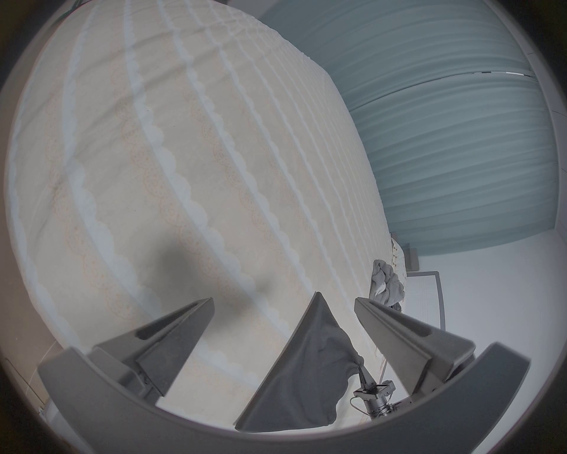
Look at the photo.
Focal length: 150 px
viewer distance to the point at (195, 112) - 13.2 cm
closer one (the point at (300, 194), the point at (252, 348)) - the point at (252, 348)
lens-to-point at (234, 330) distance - 13.1 cm
